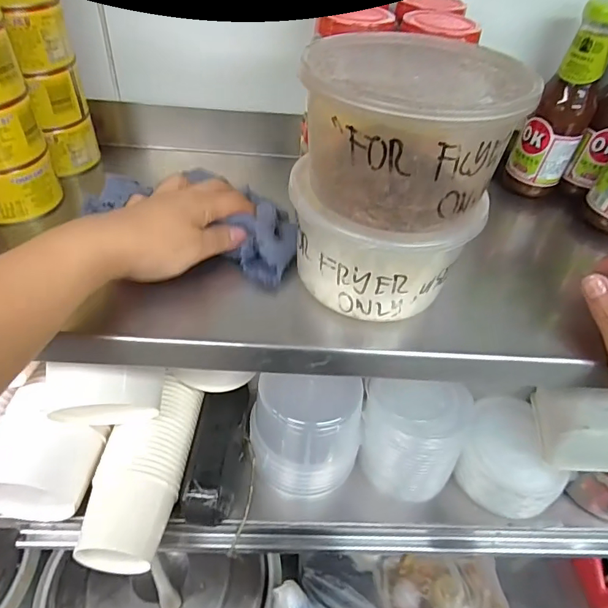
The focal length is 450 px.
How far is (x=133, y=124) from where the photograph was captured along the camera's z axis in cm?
61.1

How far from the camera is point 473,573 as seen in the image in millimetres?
979

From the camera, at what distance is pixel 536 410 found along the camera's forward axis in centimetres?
61.4

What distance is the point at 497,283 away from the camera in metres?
0.61

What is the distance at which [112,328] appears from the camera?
381 mm

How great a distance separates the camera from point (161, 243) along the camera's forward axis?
324 millimetres

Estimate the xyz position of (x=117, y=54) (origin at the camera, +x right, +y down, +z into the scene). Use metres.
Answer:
(-0.198, -0.266, 0.484)

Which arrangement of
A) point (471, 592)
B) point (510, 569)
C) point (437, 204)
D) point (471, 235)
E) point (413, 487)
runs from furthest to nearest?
point (510, 569), point (471, 592), point (413, 487), point (471, 235), point (437, 204)

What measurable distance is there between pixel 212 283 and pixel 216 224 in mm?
59

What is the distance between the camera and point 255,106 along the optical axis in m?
0.54

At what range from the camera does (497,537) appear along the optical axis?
592mm

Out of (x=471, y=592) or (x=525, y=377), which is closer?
(x=525, y=377)

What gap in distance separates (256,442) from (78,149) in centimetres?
39.5

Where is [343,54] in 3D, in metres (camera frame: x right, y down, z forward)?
(0.027, -0.169, 0.308)

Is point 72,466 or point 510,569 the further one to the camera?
point 510,569

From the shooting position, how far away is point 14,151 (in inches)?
15.09

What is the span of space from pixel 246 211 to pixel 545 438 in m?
0.48

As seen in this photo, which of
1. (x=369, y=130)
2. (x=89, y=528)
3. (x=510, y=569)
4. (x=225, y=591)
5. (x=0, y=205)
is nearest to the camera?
(x=369, y=130)

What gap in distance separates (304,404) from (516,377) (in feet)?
0.99

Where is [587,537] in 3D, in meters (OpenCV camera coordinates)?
(0.365, 0.300, 0.586)

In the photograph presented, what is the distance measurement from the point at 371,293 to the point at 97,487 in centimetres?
39.3

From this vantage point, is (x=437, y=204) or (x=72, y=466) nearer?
(x=437, y=204)

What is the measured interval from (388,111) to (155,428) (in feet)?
1.44
